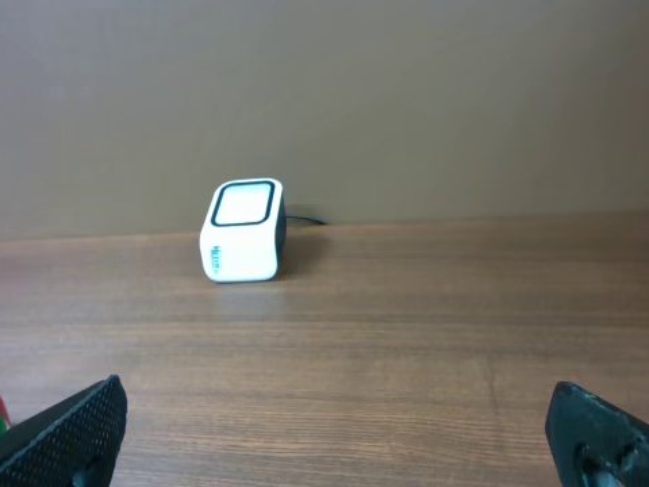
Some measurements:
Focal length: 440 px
| larger camera distance the spot at pixel (x=344, y=141) or the spot at pixel (x=54, y=183) | the spot at pixel (x=54, y=183) |
| lens-to-spot at pixel (x=76, y=340) distance | 456 millimeters |
| closer to viewer the spot at pixel (x=214, y=250) vs the spot at pixel (x=413, y=448) | the spot at pixel (x=413, y=448) |
